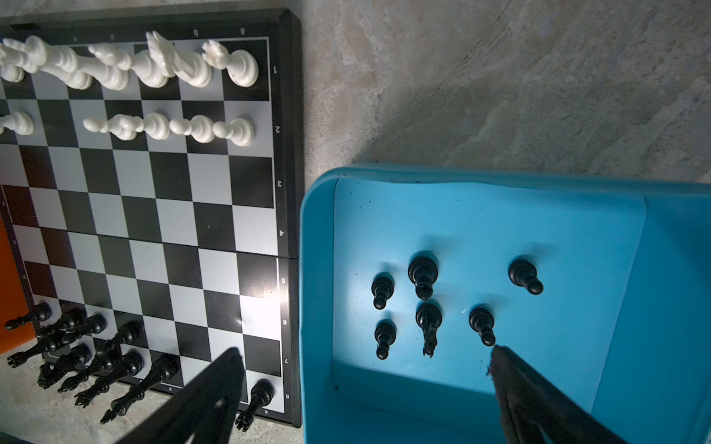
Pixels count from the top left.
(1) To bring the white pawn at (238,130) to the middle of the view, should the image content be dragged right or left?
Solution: right
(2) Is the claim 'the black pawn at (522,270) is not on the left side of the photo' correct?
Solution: yes
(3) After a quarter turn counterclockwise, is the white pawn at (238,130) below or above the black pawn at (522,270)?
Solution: below
